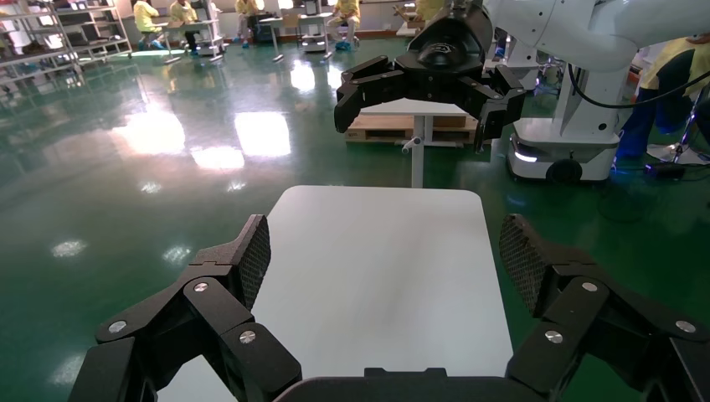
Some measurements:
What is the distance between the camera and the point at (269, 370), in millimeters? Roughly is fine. approx. 79 millimeters
